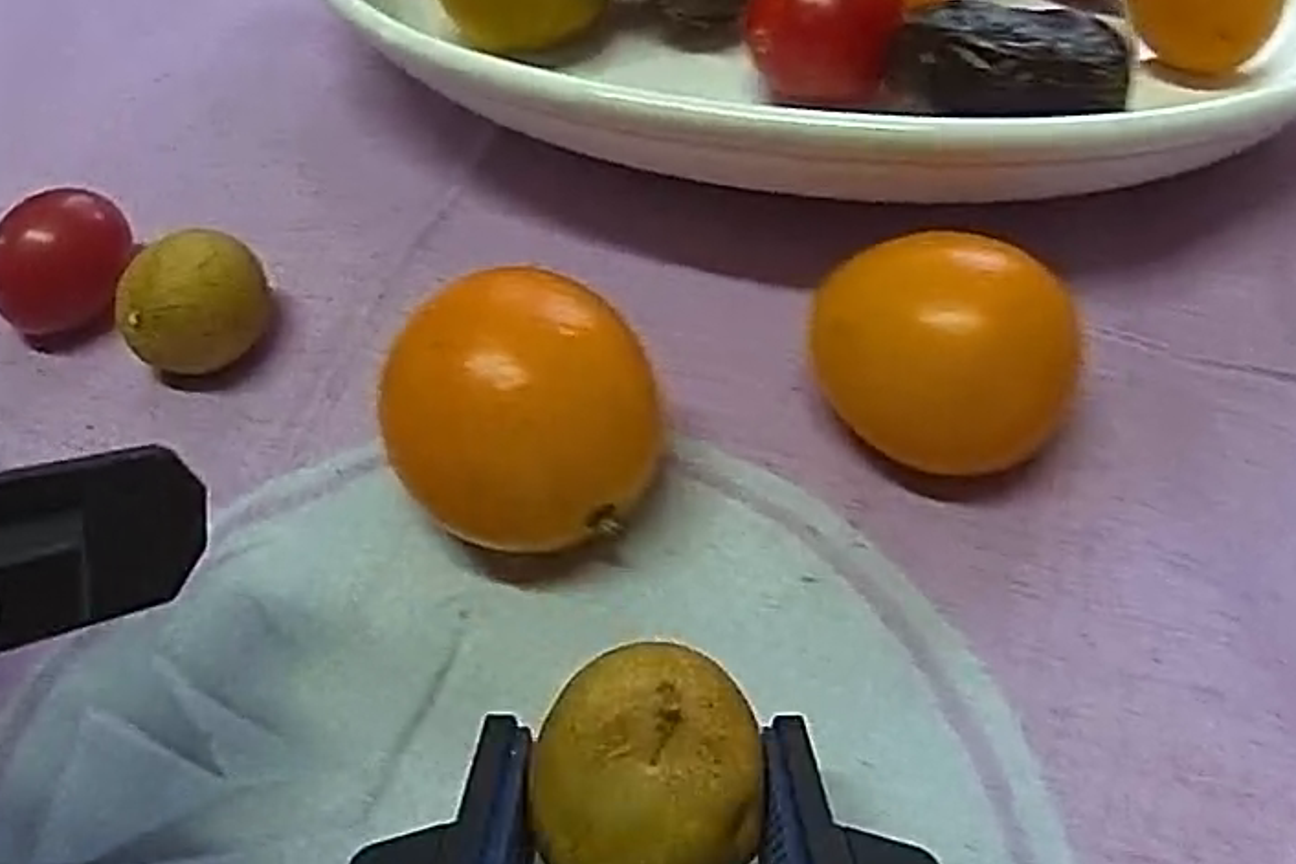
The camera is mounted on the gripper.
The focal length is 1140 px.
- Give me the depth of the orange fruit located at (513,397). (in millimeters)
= 142
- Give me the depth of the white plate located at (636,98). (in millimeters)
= 164
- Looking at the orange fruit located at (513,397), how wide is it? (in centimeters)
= 3.7
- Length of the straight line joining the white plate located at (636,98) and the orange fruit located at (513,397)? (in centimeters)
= 5.3
